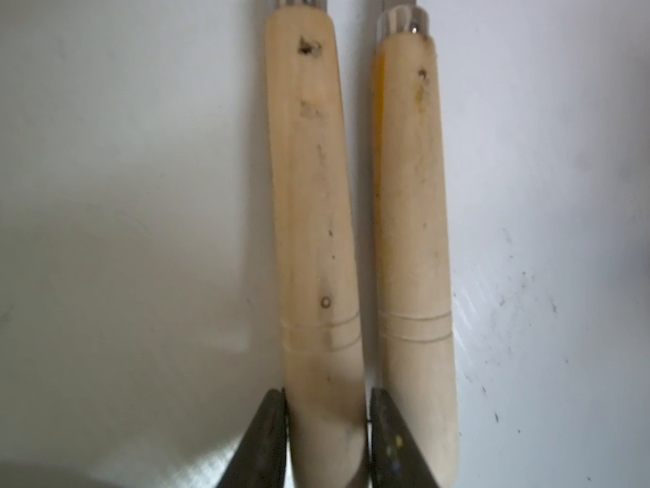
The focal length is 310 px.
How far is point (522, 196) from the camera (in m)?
0.13
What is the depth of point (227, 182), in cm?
9.4
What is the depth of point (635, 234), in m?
0.15
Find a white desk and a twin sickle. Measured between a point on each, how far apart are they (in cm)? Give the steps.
White desk: at (76, 191), depth ≈ 8.2 cm
Twin sickle: at (409, 191), depth ≈ 9.3 cm
Offset across the image ≈ 9.0 cm
Depth offset = 9.3 - 8.2 = 1.1 cm
Straight-line distance = √(offset across the image² + depth offset²) = √(9.0² + 1.1²) = 9.1 cm
